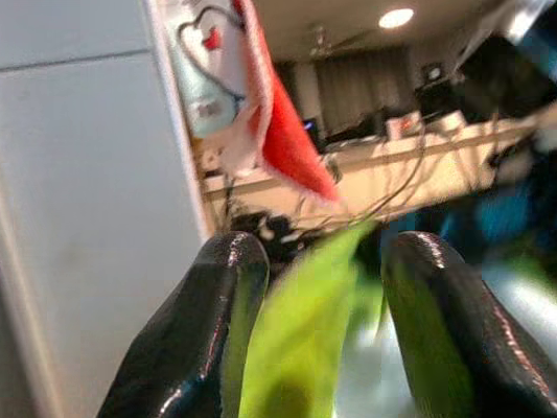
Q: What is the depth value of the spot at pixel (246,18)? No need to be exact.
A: Its depth is about 41 centimeters.
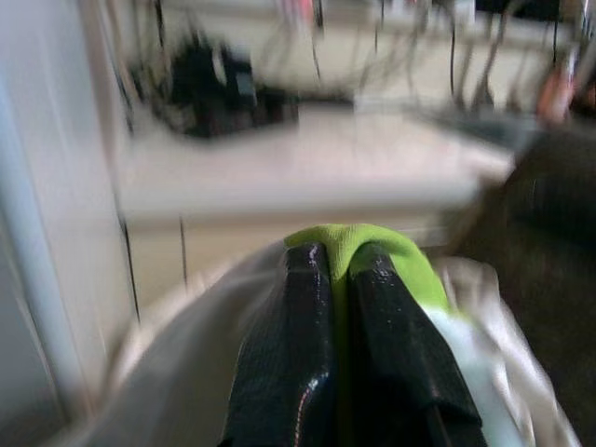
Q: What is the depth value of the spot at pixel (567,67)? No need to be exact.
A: Its depth is about 104 centimeters.
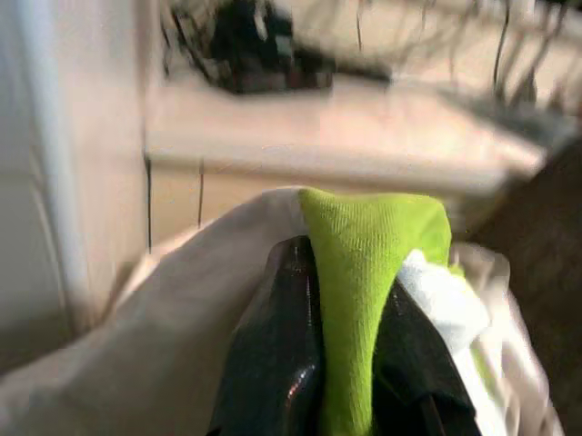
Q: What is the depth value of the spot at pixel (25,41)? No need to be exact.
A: Its depth is about 14 centimeters.
